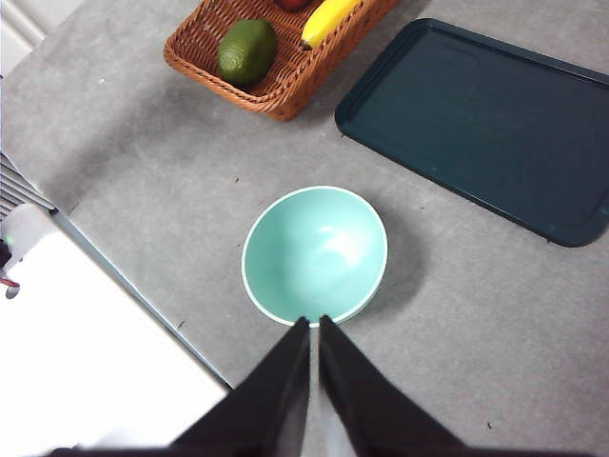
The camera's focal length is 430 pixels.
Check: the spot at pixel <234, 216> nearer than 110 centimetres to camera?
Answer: yep
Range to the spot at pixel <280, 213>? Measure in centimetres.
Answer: Around 37.6 centimetres.
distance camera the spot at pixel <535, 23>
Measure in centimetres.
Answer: Approximately 43.4 centimetres.
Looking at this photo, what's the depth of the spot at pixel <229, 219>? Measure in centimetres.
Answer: That's 44.4 centimetres.
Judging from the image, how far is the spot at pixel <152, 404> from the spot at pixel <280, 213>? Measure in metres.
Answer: I get 0.202 metres.
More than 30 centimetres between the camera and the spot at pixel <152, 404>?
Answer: yep
